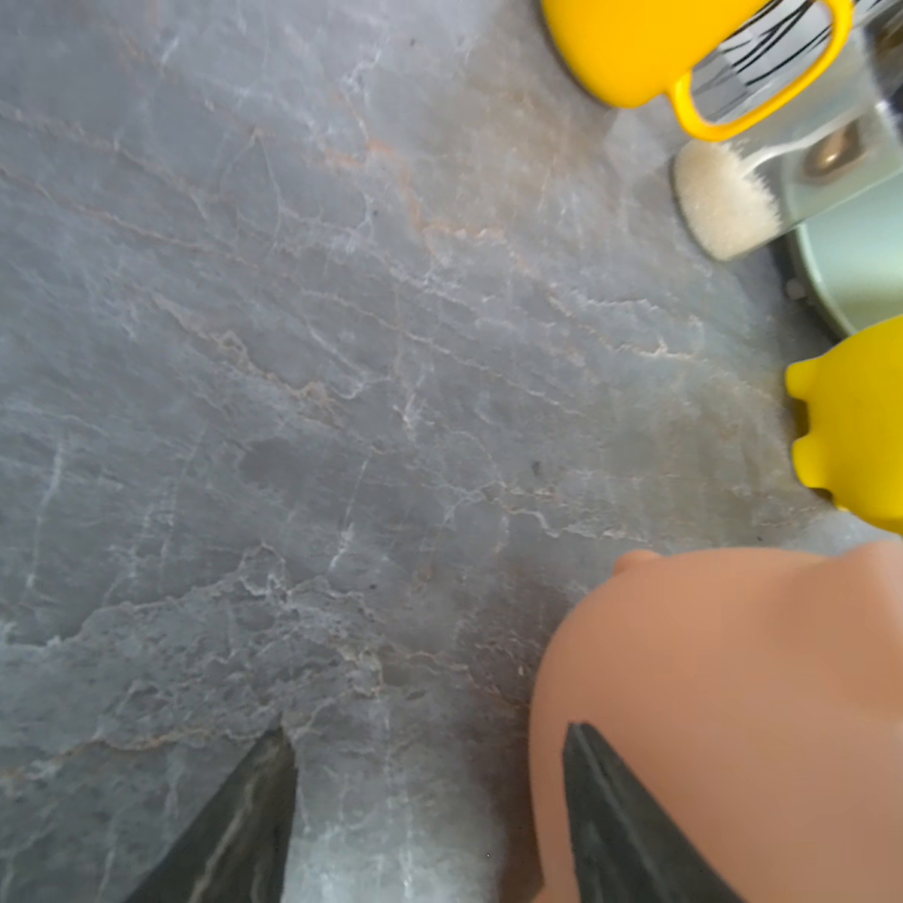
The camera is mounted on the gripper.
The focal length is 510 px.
Prompt: Hand placement for shoving the pink pig toward the gripper: left or right side of it, from the camera's view?
Response: right

Prompt: With x increasing rightward, is the step dx from the pink pig to the image centre positive?
Response: no

